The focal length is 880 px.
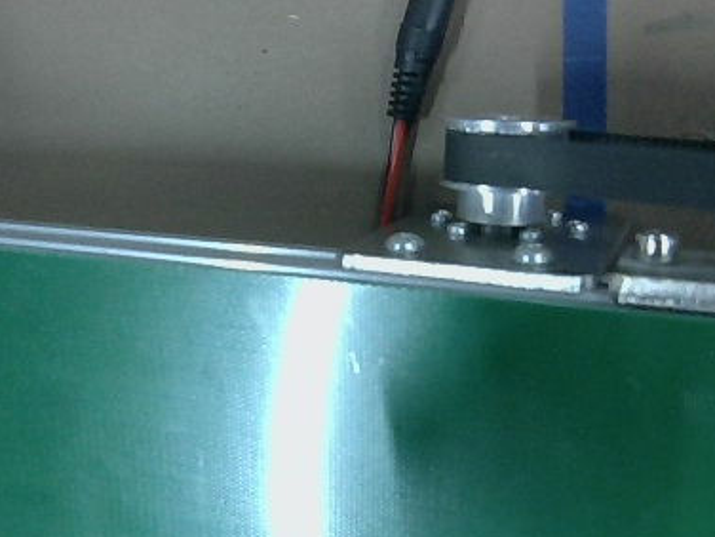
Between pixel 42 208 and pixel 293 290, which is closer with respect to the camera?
pixel 293 290

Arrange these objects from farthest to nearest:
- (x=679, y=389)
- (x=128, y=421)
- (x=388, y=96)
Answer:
(x=388, y=96) > (x=128, y=421) > (x=679, y=389)

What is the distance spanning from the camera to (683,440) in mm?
151

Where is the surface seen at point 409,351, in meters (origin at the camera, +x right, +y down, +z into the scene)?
(0.010, 0.016, 0.166)

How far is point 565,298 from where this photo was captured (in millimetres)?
154

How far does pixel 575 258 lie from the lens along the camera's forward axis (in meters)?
0.164

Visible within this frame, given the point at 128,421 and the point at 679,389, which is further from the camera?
the point at 128,421

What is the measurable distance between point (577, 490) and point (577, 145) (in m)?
0.065

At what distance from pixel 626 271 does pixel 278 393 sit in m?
0.073

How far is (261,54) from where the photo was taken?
24.0 centimetres

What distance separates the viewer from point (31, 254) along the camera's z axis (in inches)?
7.60

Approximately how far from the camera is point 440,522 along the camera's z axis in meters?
0.171

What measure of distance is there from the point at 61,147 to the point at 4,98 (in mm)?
24

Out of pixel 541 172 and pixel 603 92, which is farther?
pixel 603 92

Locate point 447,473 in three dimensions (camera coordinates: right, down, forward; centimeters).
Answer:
(1.8, 4.0, 16.8)

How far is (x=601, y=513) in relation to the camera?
0.159 meters

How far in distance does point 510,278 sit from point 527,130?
0.034m

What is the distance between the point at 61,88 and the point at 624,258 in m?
0.179

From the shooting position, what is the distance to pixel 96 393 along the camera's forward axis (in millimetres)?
194

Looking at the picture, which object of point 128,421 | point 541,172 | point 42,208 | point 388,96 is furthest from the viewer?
point 42,208

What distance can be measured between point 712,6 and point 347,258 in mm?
105

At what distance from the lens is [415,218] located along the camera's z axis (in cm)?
23.1

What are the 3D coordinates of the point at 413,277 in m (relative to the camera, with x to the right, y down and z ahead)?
(0.011, 0.002, 0.165)
